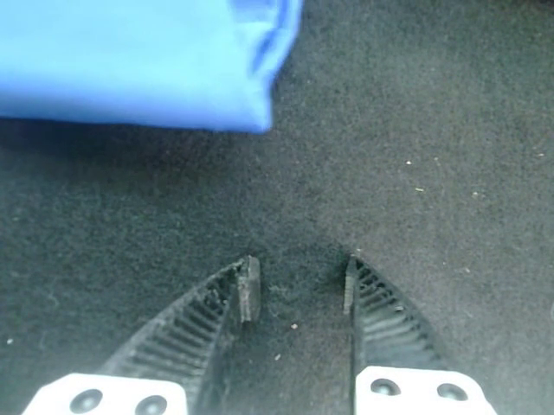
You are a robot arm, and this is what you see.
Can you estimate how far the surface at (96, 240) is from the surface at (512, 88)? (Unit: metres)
0.139 metres
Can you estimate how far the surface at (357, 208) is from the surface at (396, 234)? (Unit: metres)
0.015 metres
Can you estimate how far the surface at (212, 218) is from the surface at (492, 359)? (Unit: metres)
0.103 metres
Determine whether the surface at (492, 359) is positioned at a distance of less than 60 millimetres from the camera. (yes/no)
No
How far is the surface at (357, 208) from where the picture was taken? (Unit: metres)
0.124 metres
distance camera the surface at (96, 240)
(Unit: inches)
4.5 inches
